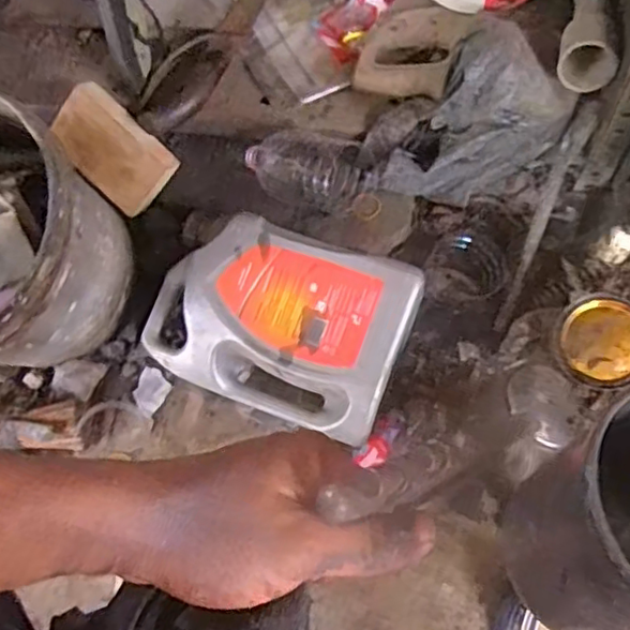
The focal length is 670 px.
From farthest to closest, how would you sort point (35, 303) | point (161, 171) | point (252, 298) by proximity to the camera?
point (161, 171) → point (252, 298) → point (35, 303)

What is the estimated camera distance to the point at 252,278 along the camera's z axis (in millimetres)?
709

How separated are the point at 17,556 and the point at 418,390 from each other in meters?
0.58

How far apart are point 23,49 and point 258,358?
53.0 cm

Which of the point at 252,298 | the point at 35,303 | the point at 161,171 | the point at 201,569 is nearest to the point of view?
the point at 201,569

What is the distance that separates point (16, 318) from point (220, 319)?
201 mm

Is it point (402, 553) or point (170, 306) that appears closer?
point (402, 553)

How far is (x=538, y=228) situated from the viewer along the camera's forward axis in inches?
29.40

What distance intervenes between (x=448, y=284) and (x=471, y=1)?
310mm

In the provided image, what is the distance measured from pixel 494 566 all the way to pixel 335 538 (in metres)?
0.45

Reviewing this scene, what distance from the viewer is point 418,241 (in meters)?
0.81

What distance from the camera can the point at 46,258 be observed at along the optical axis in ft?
1.91

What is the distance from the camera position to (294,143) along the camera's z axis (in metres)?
0.78

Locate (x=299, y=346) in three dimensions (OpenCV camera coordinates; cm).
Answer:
(-1.6, 3.3, 68.9)

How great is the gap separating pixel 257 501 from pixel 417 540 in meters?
0.07

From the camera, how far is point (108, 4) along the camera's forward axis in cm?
79.1

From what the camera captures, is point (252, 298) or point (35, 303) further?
point (252, 298)

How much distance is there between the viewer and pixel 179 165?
81.9cm

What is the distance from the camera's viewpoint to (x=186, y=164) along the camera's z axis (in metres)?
0.82

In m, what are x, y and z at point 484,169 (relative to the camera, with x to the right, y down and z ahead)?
(0.194, -0.166, 0.763)

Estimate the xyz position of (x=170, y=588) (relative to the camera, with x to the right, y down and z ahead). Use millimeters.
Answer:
(-57, 108, 264)

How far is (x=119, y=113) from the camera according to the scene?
0.79 m

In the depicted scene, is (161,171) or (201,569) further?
(161,171)
